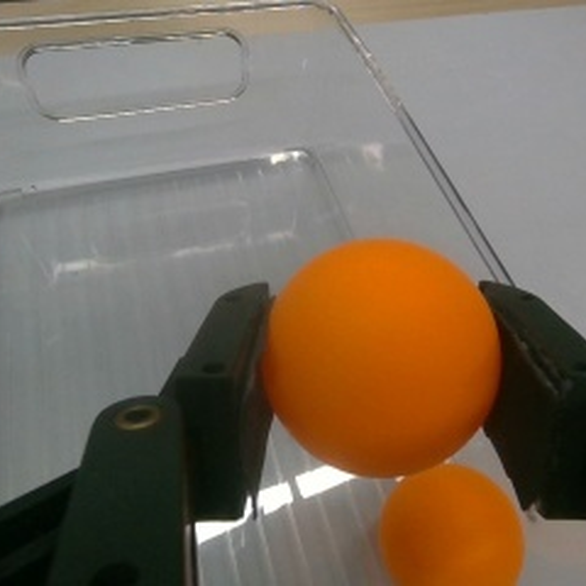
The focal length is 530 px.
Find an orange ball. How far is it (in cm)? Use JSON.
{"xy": [382, 360], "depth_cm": 6.6}
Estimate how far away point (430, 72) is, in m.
0.315
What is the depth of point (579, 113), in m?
0.309
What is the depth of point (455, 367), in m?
0.067
